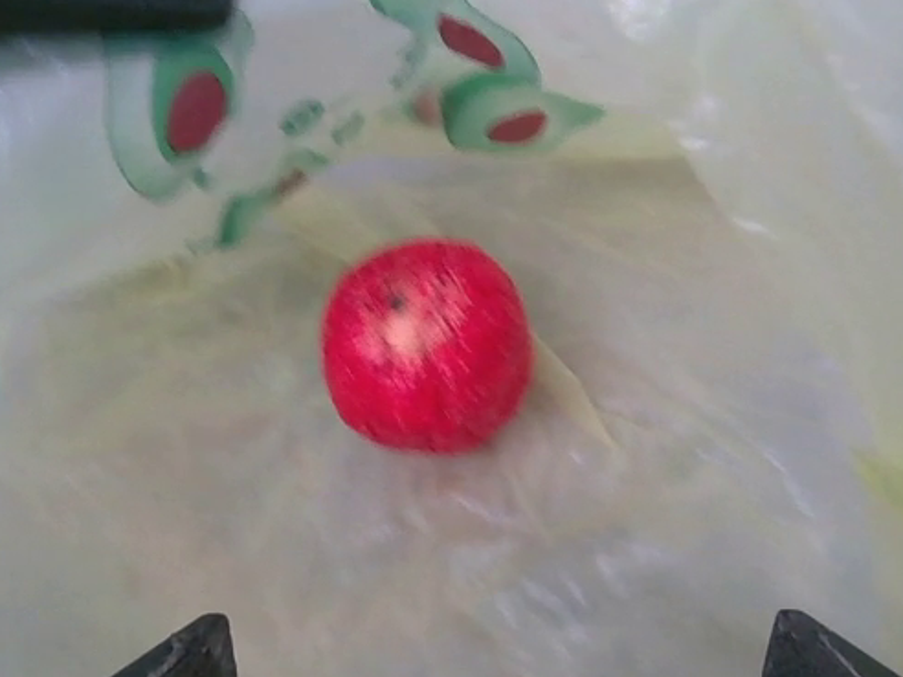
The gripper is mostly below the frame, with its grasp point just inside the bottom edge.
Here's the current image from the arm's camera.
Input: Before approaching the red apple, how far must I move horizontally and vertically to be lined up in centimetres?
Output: 1.9 centimeters to the left; 0.1 centimeters up
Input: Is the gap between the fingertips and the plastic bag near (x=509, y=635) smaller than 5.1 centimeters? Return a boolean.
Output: false
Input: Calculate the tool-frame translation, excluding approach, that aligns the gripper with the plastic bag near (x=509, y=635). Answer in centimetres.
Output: 0.3 centimeters to the right; 7.4 centimeters down
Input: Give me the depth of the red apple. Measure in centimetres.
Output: ~19.1 centimeters
